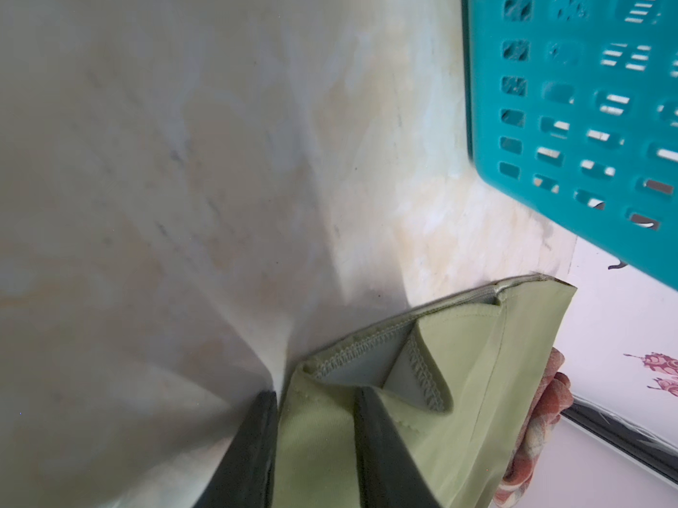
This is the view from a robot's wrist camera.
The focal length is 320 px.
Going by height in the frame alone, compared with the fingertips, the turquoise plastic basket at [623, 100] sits higher.
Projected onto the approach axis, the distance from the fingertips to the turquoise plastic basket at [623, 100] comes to 3.0 centimetres.
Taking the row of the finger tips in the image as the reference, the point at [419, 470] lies below it.
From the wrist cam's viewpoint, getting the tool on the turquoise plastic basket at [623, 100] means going up.
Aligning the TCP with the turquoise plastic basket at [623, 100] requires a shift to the right.
